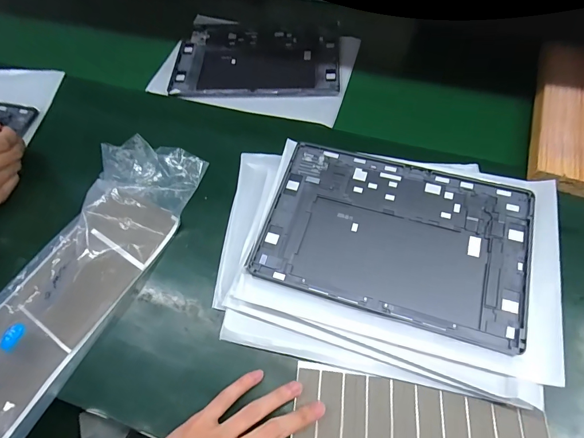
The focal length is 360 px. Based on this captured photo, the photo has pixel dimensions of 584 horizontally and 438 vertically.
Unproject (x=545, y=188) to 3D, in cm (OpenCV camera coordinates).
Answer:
(25.8, -3.1, 36.8)

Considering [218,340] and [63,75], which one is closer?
[218,340]

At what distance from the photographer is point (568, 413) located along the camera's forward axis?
0.316 m

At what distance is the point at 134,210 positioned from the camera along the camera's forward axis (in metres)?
0.415

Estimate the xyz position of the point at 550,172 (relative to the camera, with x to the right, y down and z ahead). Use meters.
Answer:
(0.286, -0.052, 0.400)

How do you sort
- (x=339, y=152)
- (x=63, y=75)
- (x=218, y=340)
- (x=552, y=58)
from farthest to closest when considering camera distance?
(x=63, y=75)
(x=552, y=58)
(x=339, y=152)
(x=218, y=340)

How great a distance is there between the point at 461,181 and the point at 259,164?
0.232 meters

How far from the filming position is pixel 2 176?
435mm

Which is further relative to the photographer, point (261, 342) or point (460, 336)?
point (261, 342)

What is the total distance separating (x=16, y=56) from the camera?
1279 mm

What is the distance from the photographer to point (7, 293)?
1.288 feet

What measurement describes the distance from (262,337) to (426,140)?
0.326 metres

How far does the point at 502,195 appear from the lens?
37.7 centimetres

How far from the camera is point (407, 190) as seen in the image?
0.391 metres

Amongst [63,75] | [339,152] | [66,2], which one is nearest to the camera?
[339,152]

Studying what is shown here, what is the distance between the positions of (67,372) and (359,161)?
373 millimetres

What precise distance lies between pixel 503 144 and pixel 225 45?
44.2 centimetres

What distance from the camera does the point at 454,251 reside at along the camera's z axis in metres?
0.357

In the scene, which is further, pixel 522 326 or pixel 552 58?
pixel 552 58

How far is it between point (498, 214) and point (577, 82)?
0.253m

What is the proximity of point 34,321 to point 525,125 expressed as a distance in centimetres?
61.0

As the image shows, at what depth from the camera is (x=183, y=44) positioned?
591 mm

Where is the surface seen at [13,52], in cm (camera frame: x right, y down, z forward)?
(-98.4, -58.8, 127.7)
